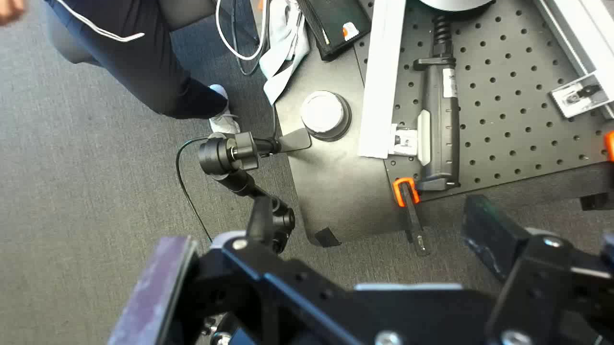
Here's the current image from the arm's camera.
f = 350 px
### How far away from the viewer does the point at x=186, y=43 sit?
Around 148.1cm

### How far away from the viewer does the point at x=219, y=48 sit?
Around 145.2cm

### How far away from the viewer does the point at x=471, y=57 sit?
Around 47.2cm

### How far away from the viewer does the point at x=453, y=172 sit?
Around 45.1cm

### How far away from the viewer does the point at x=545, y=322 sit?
Around 7.3cm

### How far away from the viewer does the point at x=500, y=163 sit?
Around 46.8cm

